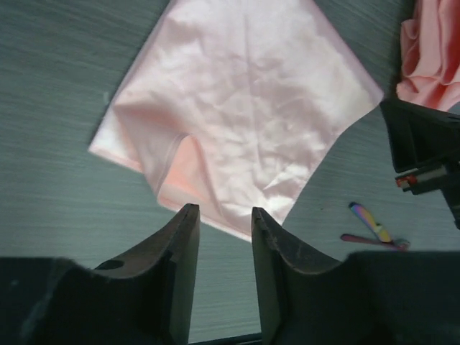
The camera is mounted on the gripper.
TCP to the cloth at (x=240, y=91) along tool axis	166 millimeters
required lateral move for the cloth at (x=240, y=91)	Right
